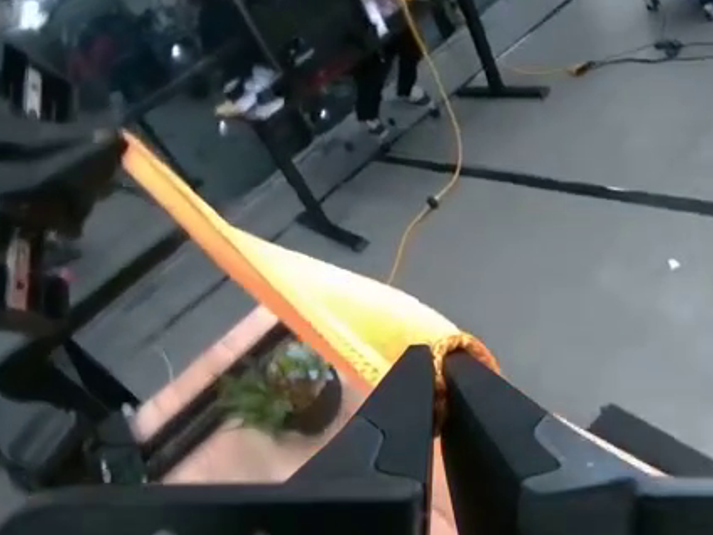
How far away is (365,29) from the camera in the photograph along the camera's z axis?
2604mm

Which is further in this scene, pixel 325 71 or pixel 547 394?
pixel 325 71

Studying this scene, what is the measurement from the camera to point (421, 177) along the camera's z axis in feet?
10.020

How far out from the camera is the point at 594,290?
1.813m

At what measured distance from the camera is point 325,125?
3.919 m

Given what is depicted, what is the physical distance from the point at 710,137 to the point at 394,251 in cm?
141.1

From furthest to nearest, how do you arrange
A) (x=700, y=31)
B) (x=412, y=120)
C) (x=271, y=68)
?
(x=412, y=120)
(x=700, y=31)
(x=271, y=68)

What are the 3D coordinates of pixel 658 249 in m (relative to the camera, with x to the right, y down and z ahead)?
(1.035, -0.061, 1.811)

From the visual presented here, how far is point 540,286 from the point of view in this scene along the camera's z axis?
6.386ft

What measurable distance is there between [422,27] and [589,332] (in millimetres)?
1916

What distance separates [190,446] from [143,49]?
3191 millimetres

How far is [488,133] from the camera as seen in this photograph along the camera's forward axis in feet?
10.129

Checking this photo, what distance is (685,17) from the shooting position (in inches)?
119.54

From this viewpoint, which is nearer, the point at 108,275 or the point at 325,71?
the point at 108,275

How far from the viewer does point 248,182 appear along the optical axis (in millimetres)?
3813

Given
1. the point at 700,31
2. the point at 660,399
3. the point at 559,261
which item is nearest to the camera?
the point at 660,399

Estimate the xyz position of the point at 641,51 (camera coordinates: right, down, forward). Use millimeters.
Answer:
(1593, -1208, 2969)

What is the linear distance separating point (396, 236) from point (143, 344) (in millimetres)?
1448

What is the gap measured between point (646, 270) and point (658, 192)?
0.438 meters

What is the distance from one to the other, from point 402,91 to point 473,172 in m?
0.862

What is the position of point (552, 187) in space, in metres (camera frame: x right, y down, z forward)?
(0.876, -0.356, 2.397)

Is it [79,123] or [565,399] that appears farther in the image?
[565,399]

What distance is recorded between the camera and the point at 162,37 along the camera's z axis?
332.9 cm
